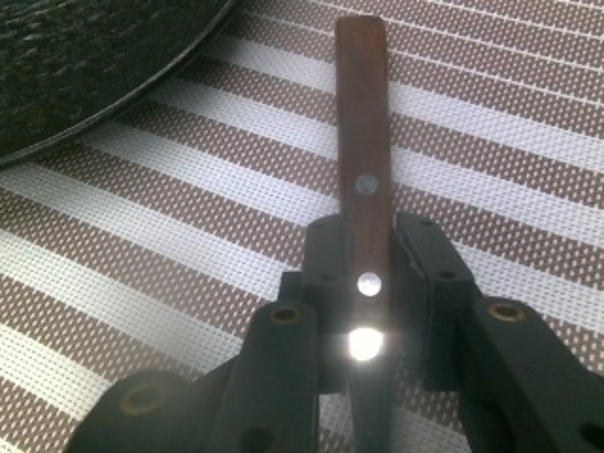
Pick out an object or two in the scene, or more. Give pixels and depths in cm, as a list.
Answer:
- striped placemat (516, 121): 11.8 cm
- dark plate (46, 65): 13.7 cm
- wooden-handled knife (361, 121): 10.2 cm

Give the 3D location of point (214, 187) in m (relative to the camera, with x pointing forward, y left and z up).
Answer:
(0.124, 0.026, 0.012)

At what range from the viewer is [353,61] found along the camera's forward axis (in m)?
0.107

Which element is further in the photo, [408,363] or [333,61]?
[333,61]

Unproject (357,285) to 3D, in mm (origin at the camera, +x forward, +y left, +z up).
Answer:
(88, -12, -13)

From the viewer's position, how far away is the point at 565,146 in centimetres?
11.3

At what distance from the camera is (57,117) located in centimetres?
11.6

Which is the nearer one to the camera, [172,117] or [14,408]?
[14,408]

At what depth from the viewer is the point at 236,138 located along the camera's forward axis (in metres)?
0.130

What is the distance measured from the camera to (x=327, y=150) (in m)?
0.123

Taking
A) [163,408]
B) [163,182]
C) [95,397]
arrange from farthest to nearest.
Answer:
1. [163,182]
2. [95,397]
3. [163,408]

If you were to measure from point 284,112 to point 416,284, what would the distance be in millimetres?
78

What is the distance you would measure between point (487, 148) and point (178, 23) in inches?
3.99

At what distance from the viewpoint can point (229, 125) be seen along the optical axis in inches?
5.18

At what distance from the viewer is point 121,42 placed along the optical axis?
13.4 centimetres

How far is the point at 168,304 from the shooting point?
0.371 feet

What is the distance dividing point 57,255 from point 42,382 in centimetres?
3.5

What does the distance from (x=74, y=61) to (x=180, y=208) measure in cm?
6.1
